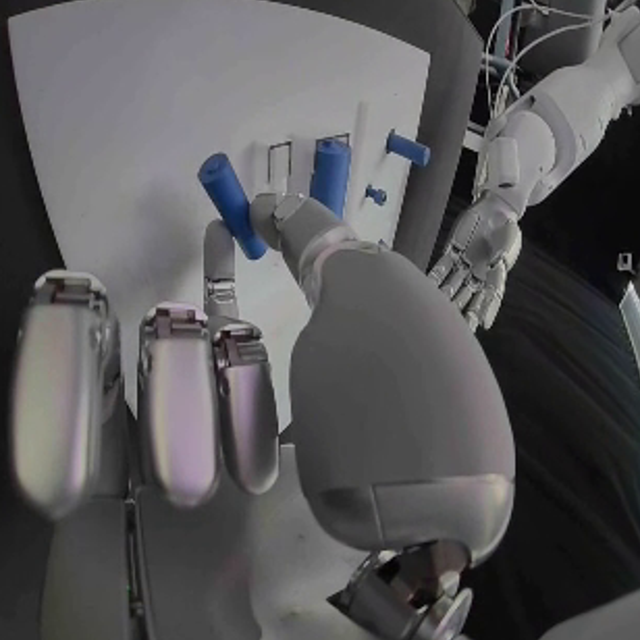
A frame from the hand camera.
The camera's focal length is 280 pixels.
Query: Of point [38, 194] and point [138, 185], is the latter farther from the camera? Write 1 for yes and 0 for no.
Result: 1
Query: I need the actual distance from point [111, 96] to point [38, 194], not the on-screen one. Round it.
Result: 2 inches
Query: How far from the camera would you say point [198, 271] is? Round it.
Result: 6 inches
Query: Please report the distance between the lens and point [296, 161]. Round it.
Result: 6 inches
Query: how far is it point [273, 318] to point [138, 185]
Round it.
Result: 6 inches
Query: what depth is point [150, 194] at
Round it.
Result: 4 inches
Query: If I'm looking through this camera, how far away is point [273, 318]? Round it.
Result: 10 inches
